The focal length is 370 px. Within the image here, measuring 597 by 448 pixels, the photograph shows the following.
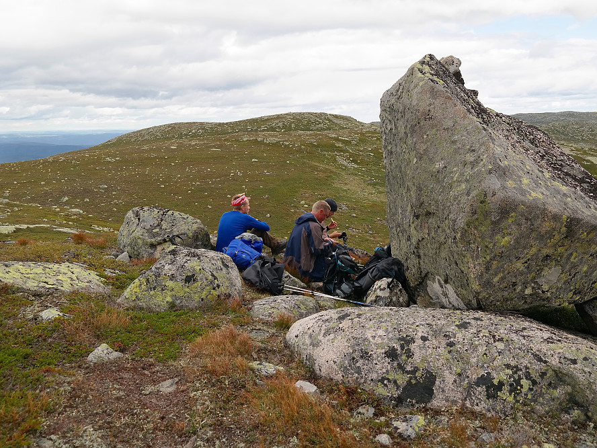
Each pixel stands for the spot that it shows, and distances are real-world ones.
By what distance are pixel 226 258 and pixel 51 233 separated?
16.1 meters

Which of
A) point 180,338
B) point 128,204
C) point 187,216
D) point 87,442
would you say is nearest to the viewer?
point 87,442

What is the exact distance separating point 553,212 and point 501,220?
1.03 m

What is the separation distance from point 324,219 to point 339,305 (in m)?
3.89

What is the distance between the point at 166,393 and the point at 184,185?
4097 centimetres

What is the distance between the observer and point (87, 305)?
8.71 meters

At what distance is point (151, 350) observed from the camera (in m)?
7.40

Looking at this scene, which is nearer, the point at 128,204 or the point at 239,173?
the point at 128,204

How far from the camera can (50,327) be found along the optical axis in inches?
297

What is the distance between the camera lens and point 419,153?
9962 millimetres

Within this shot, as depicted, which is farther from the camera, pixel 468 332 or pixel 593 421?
pixel 468 332

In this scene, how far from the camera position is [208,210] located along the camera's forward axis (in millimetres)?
36127

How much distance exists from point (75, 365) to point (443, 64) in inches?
508

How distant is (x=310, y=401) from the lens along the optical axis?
5916mm

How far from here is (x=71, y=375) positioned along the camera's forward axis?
6.38 meters

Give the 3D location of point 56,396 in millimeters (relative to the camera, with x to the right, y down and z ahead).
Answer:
(-3823, 2721, 5828)

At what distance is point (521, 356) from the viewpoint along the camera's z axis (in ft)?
20.9

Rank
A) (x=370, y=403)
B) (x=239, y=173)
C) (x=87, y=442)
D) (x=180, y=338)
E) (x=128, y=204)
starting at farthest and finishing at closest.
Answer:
(x=239, y=173)
(x=128, y=204)
(x=180, y=338)
(x=370, y=403)
(x=87, y=442)

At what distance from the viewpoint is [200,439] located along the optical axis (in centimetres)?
528

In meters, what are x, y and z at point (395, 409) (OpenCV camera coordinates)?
(1.63, 3.10, 6.10)

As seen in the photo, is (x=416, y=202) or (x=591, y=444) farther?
(x=416, y=202)

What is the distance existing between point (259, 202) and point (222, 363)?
107 feet

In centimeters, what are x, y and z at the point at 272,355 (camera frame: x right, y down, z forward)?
(-54, 274, 765)
